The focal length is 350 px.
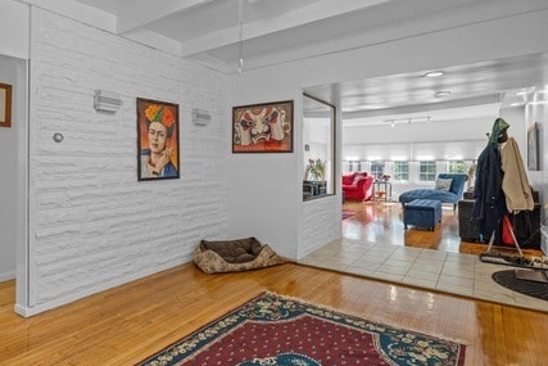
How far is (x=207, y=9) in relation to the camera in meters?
3.40

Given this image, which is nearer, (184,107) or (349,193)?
(184,107)

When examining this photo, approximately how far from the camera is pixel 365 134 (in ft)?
40.9

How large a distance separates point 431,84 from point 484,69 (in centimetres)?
66

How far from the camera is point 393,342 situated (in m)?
2.62

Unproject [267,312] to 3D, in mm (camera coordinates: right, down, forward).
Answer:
(-73, 1089, 3028)

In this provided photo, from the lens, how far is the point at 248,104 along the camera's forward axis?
4949mm

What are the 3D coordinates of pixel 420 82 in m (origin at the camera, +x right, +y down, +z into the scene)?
(1.74, -1.22, 4.41)

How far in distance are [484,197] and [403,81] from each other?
176 cm

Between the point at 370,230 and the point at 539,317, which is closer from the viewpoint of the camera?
the point at 539,317

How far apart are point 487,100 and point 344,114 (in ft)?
9.41

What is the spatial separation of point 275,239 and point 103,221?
2.25 meters

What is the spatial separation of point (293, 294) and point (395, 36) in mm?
2908

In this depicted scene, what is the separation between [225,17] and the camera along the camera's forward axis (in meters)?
3.61

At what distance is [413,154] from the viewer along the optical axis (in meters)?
11.8

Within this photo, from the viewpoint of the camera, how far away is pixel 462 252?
526 centimetres

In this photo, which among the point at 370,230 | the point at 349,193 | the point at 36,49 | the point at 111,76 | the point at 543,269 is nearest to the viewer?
the point at 36,49

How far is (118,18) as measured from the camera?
3.42 m

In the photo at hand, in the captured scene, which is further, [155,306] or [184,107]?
[184,107]

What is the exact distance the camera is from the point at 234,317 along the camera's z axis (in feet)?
9.53

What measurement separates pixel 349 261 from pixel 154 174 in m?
2.67

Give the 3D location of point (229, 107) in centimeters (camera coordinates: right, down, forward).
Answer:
(-69, -112, 511)

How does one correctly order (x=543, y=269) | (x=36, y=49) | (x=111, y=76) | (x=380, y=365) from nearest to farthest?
(x=380, y=365) < (x=36, y=49) < (x=111, y=76) < (x=543, y=269)
